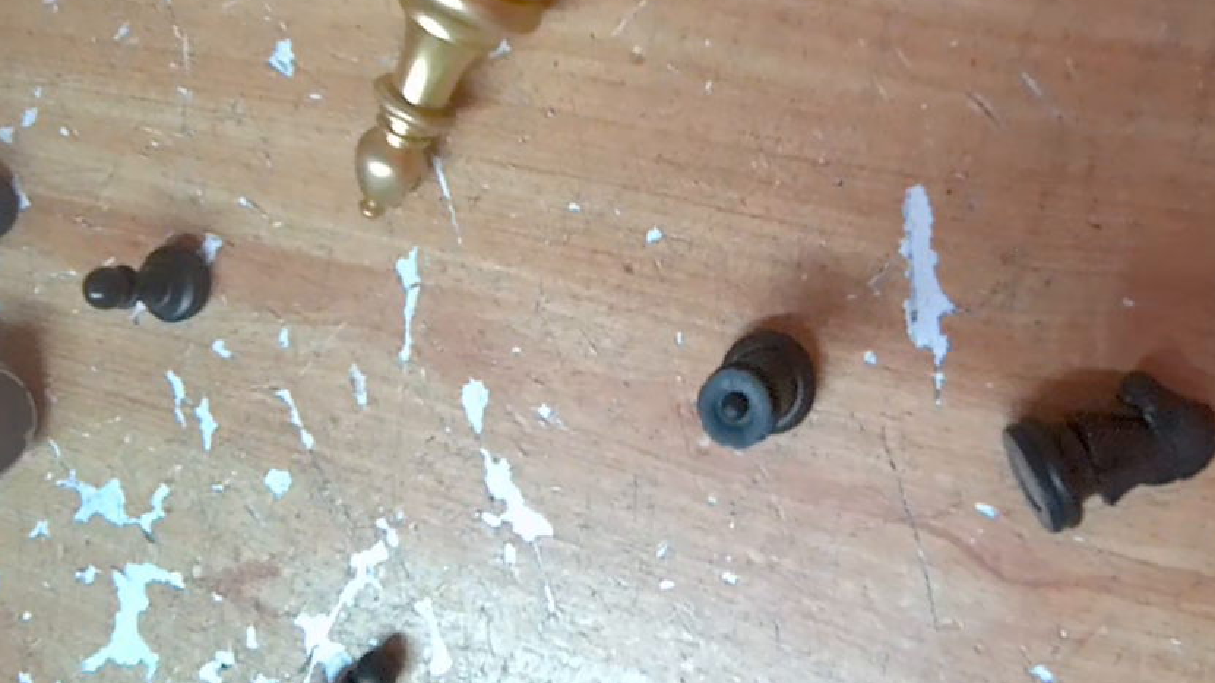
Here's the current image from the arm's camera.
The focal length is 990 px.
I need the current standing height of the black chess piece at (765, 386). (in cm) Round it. 3 cm
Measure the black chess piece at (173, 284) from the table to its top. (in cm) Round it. 2 cm
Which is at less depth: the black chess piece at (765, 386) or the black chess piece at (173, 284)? the black chess piece at (765, 386)
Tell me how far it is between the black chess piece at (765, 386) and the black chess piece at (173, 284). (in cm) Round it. 14 cm
